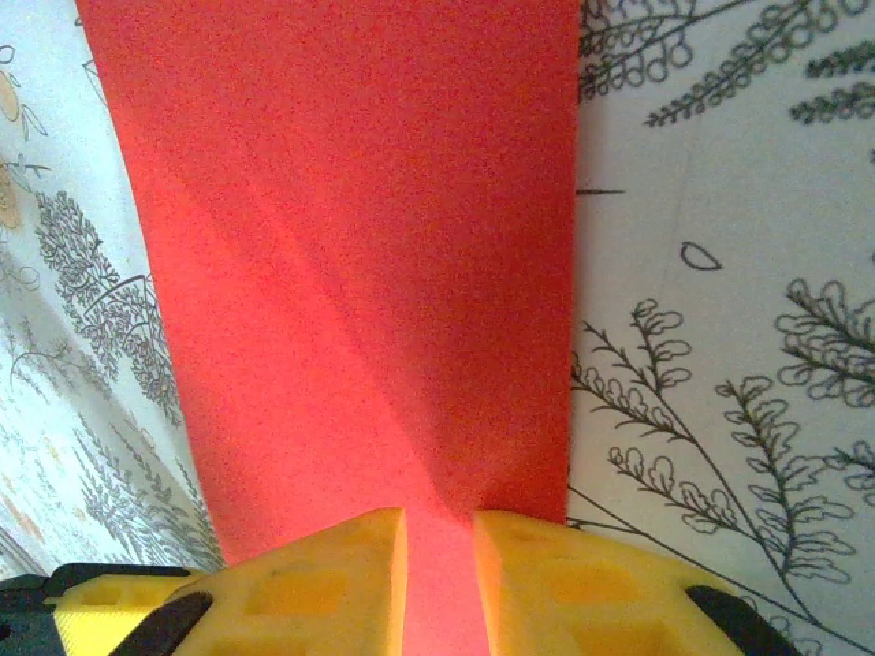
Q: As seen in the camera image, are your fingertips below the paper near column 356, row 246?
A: Yes.
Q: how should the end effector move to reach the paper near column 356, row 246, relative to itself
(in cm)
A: Left by 1.4 cm, up by 4.9 cm, forward by 0.9 cm.
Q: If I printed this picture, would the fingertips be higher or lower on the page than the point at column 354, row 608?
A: Higher.
